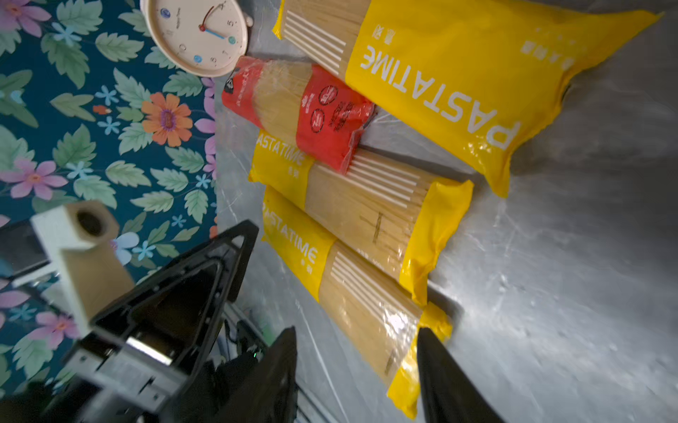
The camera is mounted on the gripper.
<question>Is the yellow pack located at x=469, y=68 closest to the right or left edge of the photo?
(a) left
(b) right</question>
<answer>b</answer>
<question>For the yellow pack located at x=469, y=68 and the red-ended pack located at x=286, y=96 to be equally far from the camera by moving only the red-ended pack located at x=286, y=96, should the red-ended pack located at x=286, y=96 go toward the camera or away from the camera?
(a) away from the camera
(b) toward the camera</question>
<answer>b</answer>
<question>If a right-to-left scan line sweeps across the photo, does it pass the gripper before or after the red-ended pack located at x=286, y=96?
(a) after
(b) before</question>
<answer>b</answer>
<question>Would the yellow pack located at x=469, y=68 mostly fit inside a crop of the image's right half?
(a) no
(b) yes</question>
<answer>b</answer>
